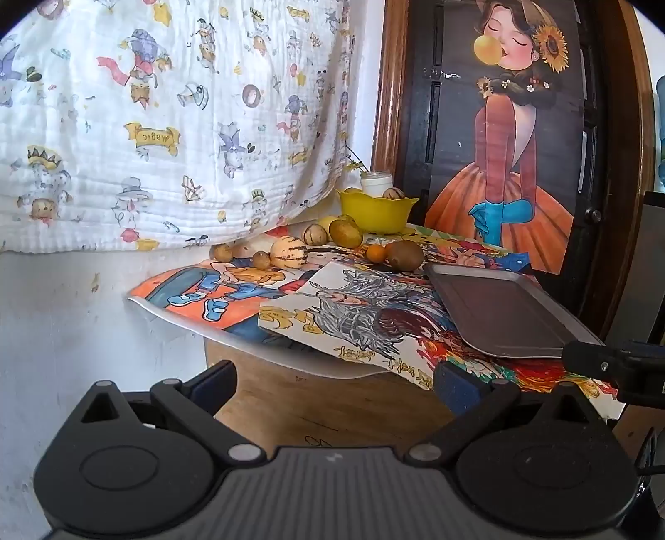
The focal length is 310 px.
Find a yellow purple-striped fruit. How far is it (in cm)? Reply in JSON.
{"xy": [289, 250], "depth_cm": 40.6}
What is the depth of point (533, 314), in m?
0.364
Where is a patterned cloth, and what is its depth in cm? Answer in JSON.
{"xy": [156, 122], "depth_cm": 23.5}
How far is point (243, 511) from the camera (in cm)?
4.1
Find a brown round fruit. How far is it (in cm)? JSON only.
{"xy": [405, 256], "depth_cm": 47.7}
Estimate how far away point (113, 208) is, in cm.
22.9
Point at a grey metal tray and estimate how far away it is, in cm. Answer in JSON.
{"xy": [502, 314], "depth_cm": 35.9}
